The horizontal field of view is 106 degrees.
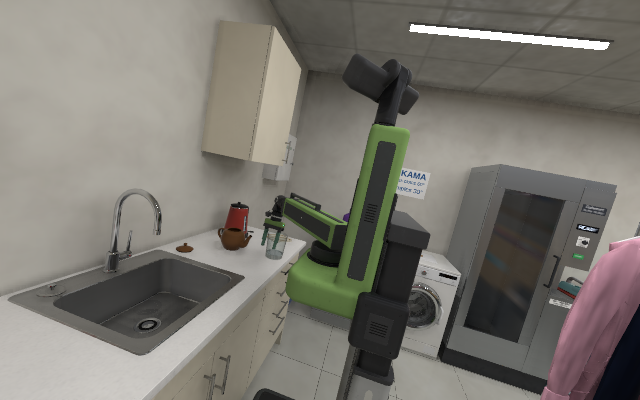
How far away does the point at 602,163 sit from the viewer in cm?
232.8

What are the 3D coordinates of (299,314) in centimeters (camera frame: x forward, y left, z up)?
(246.7, 21.0, -117.4)

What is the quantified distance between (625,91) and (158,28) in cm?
326.1

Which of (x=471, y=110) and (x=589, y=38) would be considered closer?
(x=589, y=38)

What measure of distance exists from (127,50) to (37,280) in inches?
34.32

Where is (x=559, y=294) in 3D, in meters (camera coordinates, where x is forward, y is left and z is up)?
(2.032, -2.023, -0.798)

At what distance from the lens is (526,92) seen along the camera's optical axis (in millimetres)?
2278

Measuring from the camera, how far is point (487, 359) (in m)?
2.103

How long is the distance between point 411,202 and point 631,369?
7.195 feet

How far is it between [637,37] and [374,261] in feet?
6.953

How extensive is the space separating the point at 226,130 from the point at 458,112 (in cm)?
238.0

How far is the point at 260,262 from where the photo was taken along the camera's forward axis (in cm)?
134.9

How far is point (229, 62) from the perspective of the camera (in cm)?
133.2

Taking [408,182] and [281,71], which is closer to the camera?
[281,71]

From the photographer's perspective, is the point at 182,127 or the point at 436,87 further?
the point at 436,87

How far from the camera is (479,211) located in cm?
215.1

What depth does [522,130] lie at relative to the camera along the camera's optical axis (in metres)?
2.441

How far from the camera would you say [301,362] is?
1.870 m

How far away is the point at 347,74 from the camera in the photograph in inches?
25.62

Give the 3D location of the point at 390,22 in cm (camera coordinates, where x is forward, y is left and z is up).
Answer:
(170.3, -49.9, 125.7)

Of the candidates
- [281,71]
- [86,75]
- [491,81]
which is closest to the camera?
[86,75]

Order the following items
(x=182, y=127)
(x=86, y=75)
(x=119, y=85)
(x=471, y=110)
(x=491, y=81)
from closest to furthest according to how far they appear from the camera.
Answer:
(x=86, y=75)
(x=119, y=85)
(x=182, y=127)
(x=491, y=81)
(x=471, y=110)

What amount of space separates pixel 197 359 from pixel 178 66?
4.068 feet
